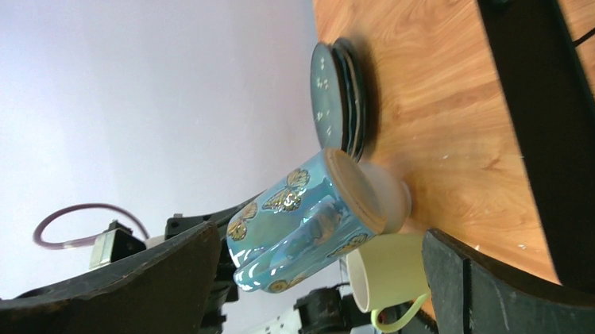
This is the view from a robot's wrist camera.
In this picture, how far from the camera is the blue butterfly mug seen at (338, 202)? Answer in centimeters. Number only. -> 24.5
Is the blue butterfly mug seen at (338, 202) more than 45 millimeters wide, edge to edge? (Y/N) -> Y
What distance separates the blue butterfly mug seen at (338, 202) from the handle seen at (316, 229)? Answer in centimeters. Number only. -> 2.5
